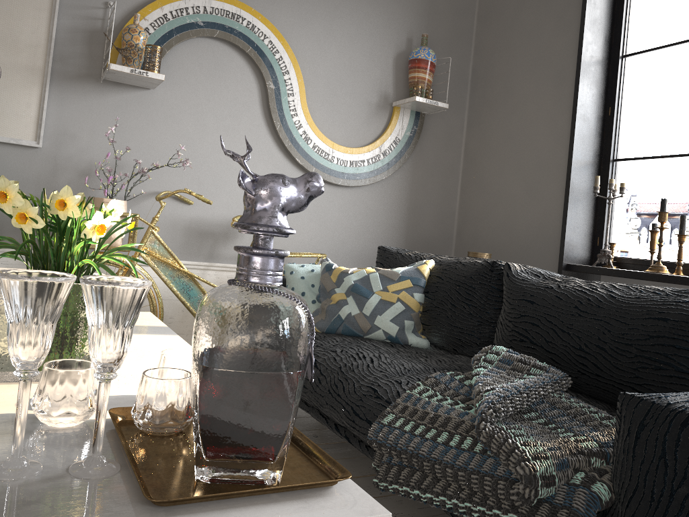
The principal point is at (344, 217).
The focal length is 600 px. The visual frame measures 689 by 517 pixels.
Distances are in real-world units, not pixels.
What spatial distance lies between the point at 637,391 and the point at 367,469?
0.97 m

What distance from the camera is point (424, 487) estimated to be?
135 centimetres

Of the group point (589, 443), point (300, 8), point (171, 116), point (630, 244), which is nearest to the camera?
point (589, 443)

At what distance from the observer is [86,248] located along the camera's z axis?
3.62 feet

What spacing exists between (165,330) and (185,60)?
201cm

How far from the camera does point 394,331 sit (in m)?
2.35

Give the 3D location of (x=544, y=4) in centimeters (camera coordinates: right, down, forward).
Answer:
(122, -130, 361)

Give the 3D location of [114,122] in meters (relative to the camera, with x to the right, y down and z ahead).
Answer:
(-1.18, -0.49, 3.06)

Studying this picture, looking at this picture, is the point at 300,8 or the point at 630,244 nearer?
the point at 300,8

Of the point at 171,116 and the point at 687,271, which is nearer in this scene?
the point at 687,271

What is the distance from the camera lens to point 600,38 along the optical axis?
3351 millimetres

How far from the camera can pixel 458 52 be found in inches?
162

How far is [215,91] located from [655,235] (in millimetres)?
2423

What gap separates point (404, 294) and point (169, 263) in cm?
127

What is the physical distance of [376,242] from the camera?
151 inches

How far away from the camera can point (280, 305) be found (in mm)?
702

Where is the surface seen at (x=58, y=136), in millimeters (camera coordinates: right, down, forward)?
(-1408, -401, 2934)

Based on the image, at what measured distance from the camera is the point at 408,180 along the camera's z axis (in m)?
3.93

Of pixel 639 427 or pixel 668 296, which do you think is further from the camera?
pixel 668 296

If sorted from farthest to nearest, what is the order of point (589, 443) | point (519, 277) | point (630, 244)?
point (630, 244) → point (519, 277) → point (589, 443)

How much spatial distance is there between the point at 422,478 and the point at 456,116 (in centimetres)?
309

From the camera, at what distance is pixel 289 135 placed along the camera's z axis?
3481 millimetres

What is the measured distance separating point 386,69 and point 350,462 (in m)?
2.50
